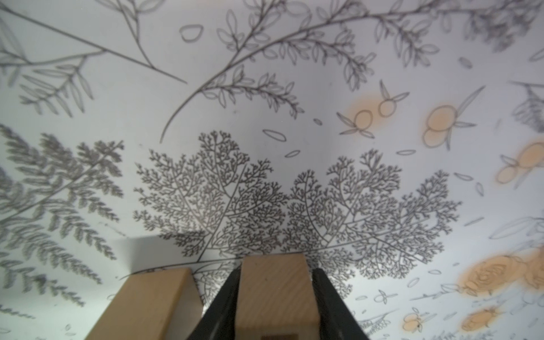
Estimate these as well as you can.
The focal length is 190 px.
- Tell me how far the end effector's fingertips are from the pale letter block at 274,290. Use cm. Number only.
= 1.9
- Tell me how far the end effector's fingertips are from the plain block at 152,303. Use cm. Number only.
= 5.3
